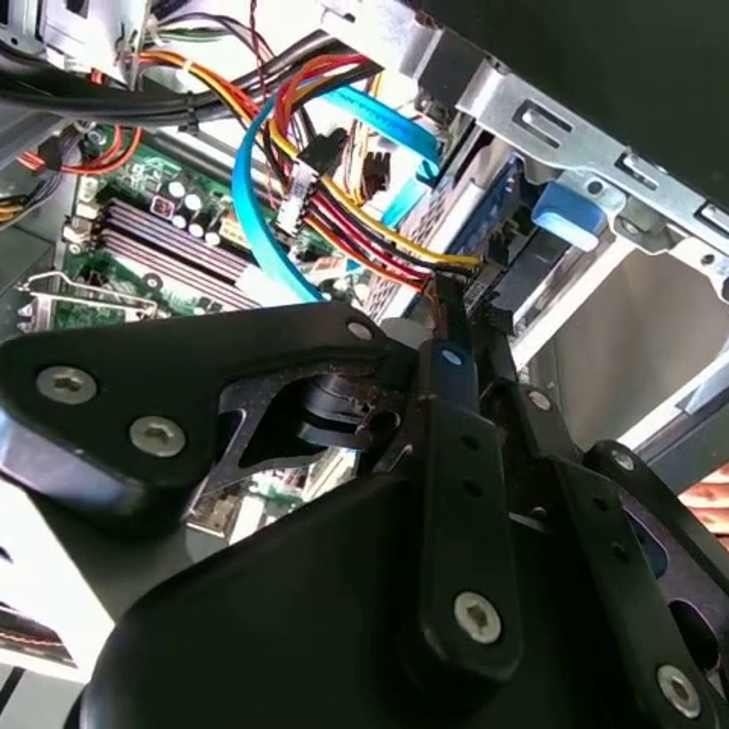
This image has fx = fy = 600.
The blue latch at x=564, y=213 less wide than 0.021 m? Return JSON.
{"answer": true}
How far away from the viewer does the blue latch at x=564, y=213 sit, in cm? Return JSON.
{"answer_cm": 14.2}
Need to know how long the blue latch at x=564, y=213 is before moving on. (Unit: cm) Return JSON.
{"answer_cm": 1.7}
